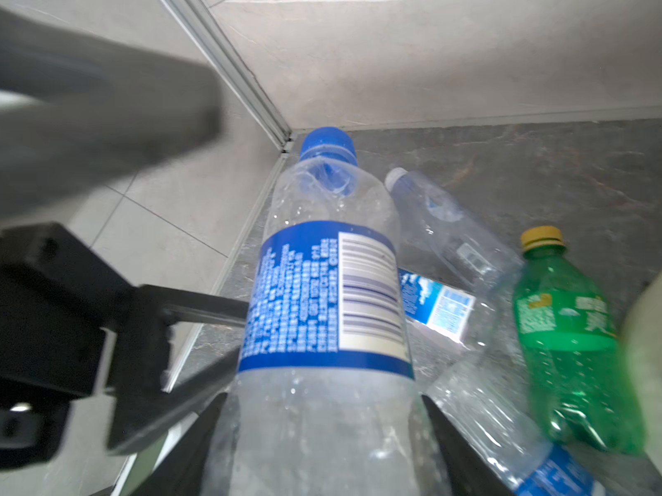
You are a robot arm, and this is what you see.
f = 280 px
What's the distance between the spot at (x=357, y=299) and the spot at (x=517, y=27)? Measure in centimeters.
37.5 centimeters or so.
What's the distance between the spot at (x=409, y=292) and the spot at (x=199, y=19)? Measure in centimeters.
50.9 centimeters or so.
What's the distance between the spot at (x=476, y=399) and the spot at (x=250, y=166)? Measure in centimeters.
55.0 centimeters or so.
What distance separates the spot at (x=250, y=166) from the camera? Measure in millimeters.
About 596 millimeters.
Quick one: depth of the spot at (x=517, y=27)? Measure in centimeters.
The camera is 30.2 centimeters from the spot at (x=517, y=27).
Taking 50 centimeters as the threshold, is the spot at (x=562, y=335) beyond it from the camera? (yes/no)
No
